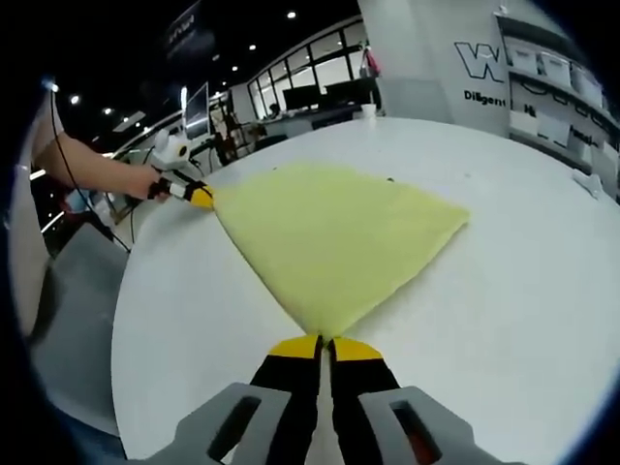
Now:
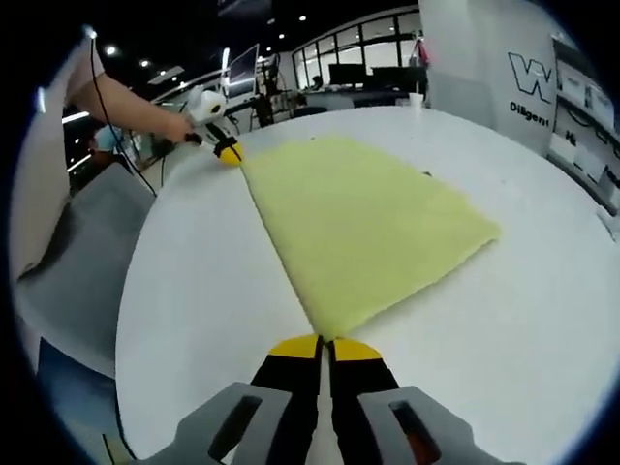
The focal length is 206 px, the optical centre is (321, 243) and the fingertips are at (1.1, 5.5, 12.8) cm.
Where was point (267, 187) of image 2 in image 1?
[239, 220]
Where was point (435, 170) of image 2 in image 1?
[397, 175]
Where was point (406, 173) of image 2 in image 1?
[369, 183]
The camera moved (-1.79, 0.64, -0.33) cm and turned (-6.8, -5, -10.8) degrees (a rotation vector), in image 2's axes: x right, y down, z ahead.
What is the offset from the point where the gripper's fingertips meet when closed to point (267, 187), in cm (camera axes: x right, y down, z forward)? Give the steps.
Same point in image 1: (239, 220)
Lens distortion: too large to triangulate
Depth ≈ 27.7 cm
Right of the camera ≈ -7.6 cm
Down from the camera ≈ -7.9 cm
Offset = (right, down, depth) − fingertips = (-7.6, -7.9, 27.7) − (1.1, 5.5, 12.8) = (-8.7, -13.4, 14.9) cm
Between the fingers? no
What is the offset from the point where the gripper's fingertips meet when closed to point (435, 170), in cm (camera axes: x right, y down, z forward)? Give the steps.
Same point in image 1: (397, 175)
Lens distortion: too large to triangulate
Depth ≈ 26.6 cm
Right of the camera ≈ 17.4 cm
Down from the camera ≈ -11.1 cm
Offset = (right, down, depth) − fingertips = (17.4, -11.1, 26.6) − (1.1, 5.5, 12.8) = (16.3, -16.6, 13.8) cm
Between the fingers? no
